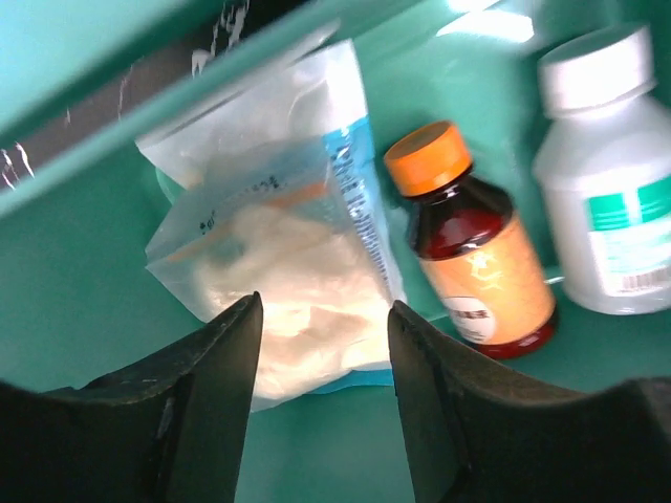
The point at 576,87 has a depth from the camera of 5.1 inches.
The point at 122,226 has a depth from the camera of 6.6 inches.
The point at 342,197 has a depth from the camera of 6.1 inches.
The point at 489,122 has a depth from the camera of 6.6 inches.
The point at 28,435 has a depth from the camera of 1.6 inches.
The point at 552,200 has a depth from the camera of 6.0 inches.
